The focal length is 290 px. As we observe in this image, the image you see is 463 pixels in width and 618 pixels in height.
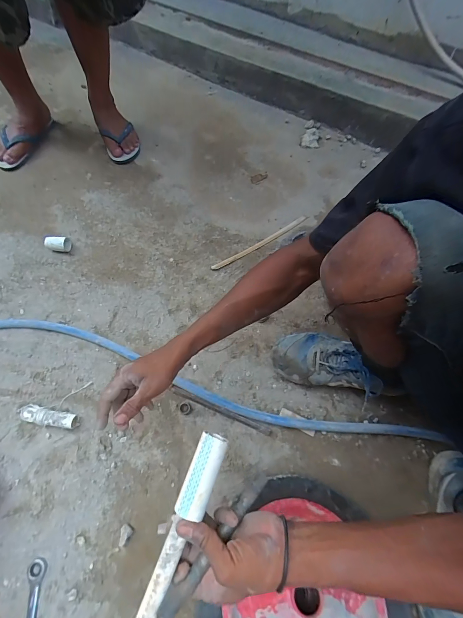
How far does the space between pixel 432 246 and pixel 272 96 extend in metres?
1.00

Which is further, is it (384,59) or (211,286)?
(384,59)

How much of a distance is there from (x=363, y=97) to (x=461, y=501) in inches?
39.41

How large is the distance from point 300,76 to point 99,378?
1.04 metres

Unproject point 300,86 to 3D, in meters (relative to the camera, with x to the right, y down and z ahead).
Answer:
(0.219, -0.706, 0.920)

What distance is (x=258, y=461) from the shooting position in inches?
21.37

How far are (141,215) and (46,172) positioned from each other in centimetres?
30.7

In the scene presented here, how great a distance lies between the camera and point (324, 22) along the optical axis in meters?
0.90

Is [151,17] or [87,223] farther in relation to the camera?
[151,17]

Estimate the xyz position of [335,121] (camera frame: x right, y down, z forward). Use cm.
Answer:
(32.7, -59.1, 91.6)

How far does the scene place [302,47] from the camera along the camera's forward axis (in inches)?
35.18

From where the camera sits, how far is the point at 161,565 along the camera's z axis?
0.30 metres

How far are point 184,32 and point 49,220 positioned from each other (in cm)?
83.8

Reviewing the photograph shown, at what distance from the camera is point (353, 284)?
9.63 inches

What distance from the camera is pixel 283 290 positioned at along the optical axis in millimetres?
439

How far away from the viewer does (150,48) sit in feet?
3.56

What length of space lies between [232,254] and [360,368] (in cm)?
39.6

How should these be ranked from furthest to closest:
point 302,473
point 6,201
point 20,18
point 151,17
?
point 151,17, point 6,201, point 20,18, point 302,473

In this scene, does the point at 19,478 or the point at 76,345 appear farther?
the point at 76,345

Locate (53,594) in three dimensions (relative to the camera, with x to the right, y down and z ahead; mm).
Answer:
(-279, 447, 454)

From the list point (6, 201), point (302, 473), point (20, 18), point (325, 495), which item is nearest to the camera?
point (325, 495)

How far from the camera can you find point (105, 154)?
0.88 m

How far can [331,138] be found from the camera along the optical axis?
0.92m
